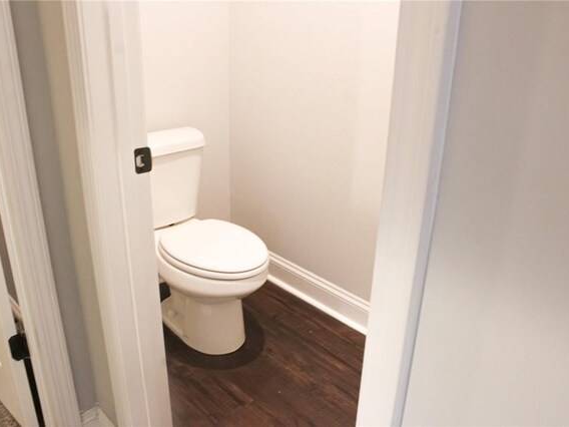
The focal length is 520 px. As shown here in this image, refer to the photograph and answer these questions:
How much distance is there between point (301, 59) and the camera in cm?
212

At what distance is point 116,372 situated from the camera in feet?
4.67

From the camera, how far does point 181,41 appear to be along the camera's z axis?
2.20 m

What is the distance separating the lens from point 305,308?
2.39m

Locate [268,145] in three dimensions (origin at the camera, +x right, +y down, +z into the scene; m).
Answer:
(-0.07, -0.31, 2.38)

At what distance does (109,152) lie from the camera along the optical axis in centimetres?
118

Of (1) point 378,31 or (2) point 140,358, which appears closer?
(2) point 140,358

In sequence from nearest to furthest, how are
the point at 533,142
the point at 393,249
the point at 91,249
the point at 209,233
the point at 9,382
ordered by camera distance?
the point at 533,142
the point at 393,249
the point at 91,249
the point at 9,382
the point at 209,233

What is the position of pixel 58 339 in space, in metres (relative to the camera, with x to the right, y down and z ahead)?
(-0.64, 0.36, 1.48)

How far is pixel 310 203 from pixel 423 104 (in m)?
1.70

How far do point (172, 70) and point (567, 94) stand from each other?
193 cm

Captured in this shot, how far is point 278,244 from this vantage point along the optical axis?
2516mm

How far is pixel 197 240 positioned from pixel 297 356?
61 cm

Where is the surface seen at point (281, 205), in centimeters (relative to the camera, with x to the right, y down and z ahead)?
(-1, -3, 243)

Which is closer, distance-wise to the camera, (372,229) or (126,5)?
(126,5)

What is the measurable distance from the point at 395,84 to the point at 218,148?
6.43ft

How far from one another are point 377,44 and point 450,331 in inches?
54.7

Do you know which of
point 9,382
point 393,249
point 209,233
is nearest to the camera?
point 393,249

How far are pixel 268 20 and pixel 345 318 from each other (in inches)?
51.5

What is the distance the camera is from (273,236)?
253cm

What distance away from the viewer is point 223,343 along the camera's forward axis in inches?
81.9

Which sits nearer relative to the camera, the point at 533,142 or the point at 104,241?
the point at 533,142

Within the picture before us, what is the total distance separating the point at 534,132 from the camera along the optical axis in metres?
0.52
